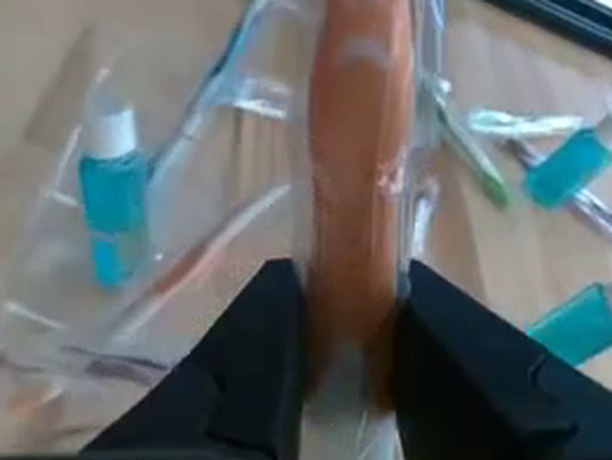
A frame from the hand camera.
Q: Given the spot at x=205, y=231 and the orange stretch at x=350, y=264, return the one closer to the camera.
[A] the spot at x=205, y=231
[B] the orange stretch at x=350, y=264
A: B
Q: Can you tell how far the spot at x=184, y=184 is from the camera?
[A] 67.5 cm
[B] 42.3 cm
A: B
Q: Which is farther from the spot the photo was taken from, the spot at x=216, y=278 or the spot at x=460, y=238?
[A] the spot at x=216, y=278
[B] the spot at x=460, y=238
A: B
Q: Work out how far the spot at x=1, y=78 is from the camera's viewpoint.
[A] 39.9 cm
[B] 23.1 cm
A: A
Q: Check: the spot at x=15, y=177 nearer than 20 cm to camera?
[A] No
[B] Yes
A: A
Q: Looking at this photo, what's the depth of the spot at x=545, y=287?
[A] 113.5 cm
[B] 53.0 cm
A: B
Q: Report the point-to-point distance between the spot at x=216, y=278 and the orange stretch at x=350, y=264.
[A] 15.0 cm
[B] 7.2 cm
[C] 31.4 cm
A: C
